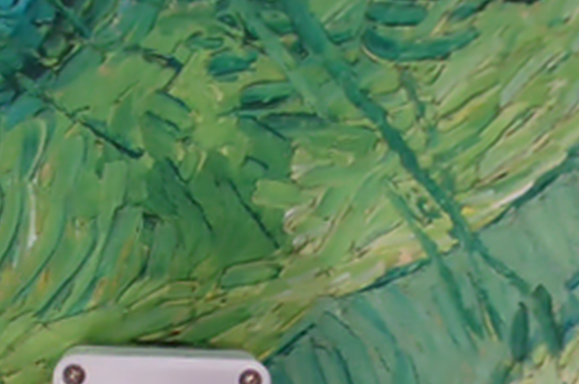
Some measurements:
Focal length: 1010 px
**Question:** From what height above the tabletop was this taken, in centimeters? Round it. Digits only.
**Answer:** 40

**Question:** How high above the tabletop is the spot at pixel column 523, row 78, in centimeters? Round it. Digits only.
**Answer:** 0

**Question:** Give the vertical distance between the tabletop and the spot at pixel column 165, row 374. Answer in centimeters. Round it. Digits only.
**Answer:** 7

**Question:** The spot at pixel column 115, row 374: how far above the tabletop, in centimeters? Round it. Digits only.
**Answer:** 7

